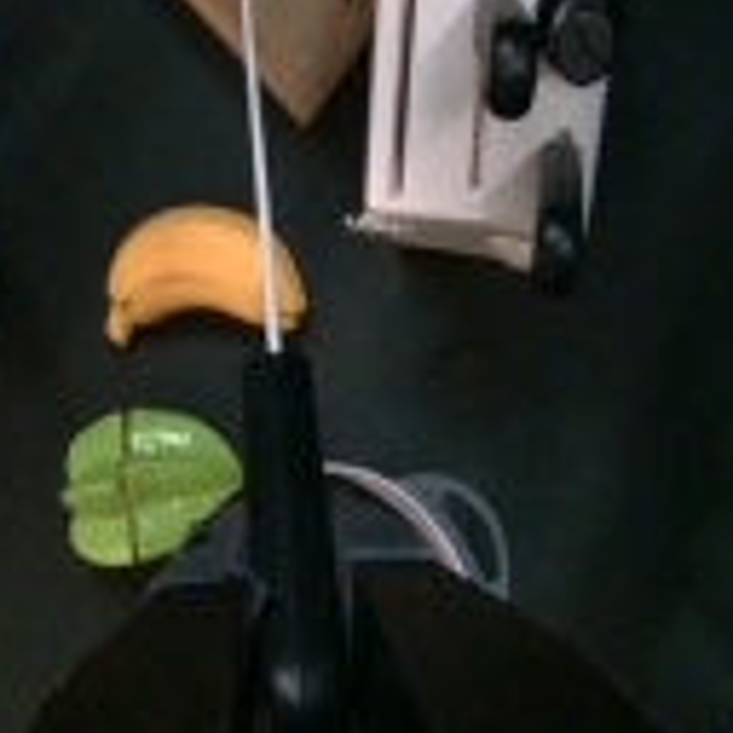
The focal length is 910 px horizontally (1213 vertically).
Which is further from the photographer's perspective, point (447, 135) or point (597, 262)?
point (597, 262)

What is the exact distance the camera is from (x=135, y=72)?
0.429 meters

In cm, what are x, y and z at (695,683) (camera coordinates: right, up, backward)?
(12.3, -9.0, -35.5)

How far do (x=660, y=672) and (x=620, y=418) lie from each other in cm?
7.5

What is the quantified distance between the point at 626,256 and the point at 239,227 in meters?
0.158

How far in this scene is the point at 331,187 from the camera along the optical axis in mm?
406

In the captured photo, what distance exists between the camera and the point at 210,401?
15.65 inches

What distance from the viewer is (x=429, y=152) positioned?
285mm

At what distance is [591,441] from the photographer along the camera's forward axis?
1.228ft

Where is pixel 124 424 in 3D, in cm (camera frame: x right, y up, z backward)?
(-10.1, -1.8, -37.0)

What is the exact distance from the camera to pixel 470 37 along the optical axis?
276mm

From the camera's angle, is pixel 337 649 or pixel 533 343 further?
pixel 533 343

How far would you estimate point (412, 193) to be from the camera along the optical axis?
289 millimetres

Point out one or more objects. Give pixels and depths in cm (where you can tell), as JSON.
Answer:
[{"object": "holder", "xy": [493, 89], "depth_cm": 23.0}, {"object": "blade", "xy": [262, 210]}]

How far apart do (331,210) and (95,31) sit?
140 mm

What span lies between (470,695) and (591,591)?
0.293 m

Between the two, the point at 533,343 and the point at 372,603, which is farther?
the point at 533,343

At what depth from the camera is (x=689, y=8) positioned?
0.398 meters
